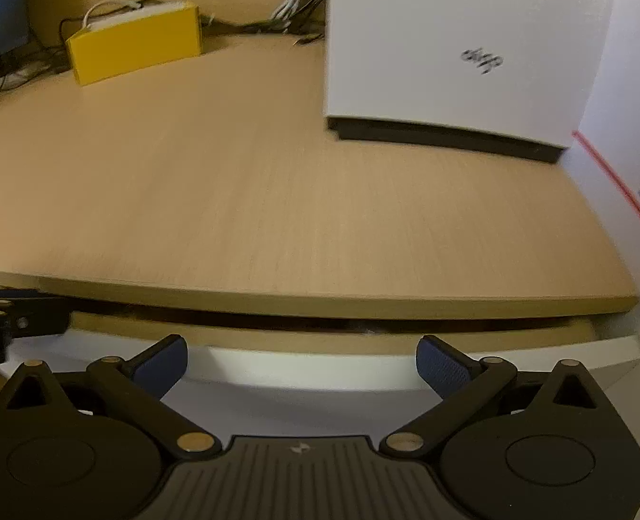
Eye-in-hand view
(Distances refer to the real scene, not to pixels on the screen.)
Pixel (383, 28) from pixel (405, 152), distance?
Close to 0.091 meters.

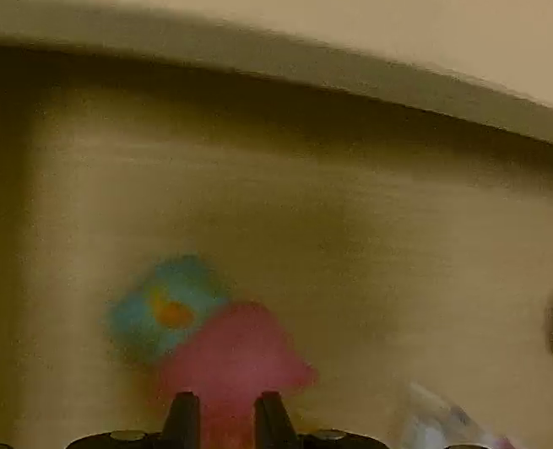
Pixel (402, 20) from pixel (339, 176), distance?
Close to 0.131 meters.

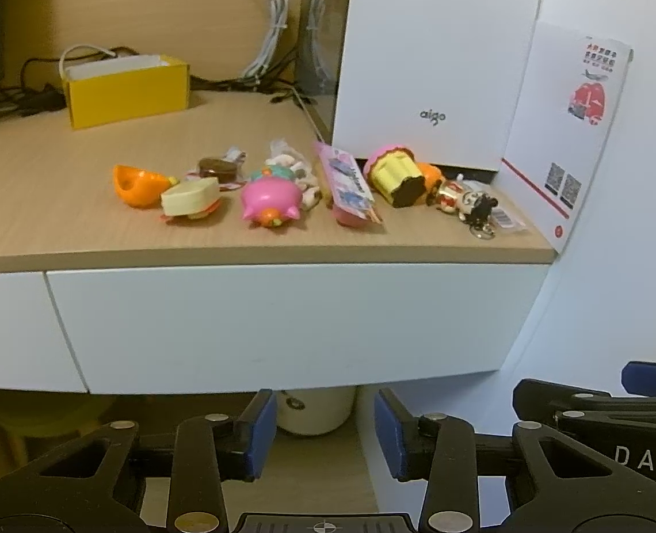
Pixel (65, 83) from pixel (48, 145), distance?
Close to 0.111 meters.

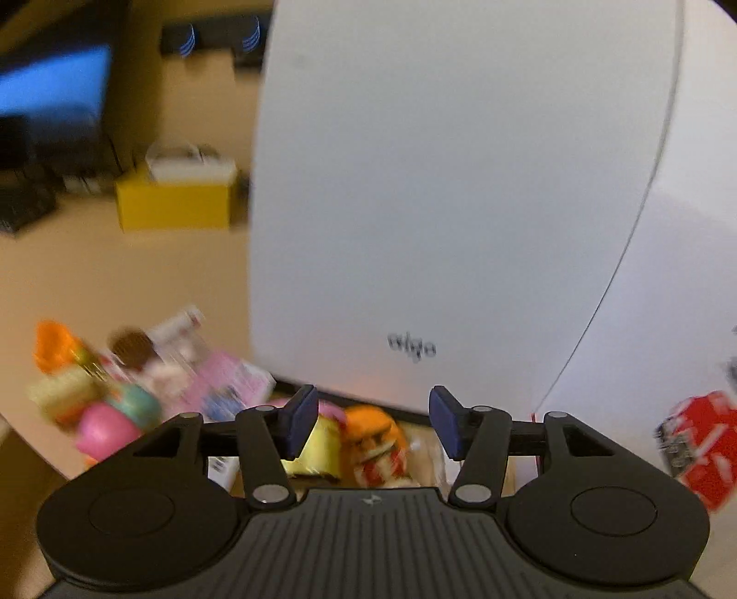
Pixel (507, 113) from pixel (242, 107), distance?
Close to 0.594 meters.

